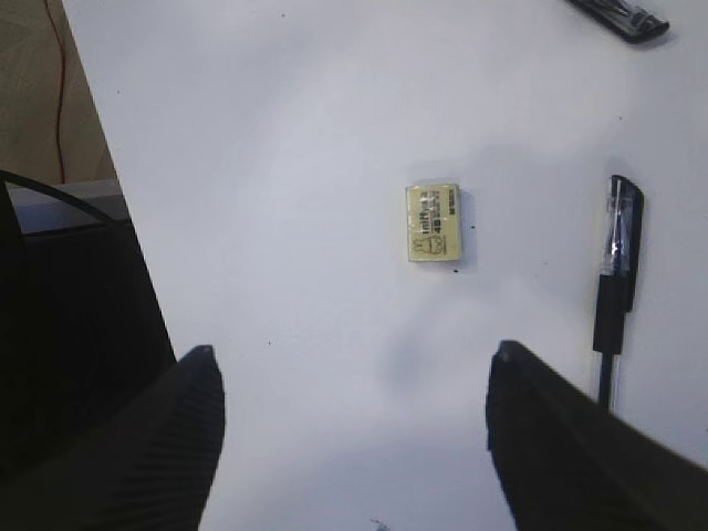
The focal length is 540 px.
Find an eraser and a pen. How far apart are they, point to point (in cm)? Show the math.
Eraser: at (434, 224), depth ~ 22.4 cm
Pen: at (615, 266), depth ~ 21.0 cm
Offset in the image plane ~ 6.9 cm
Depth offset = 22.4 - 21.0 = 1.4 cm
Distance = sqrt(offset in the image plane**2 + depth offset**2) = sqrt(6.9**2 + 1.4**2) = 7.0 cm
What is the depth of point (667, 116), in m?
0.214
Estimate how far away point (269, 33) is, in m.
0.264
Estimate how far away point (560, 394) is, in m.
0.092
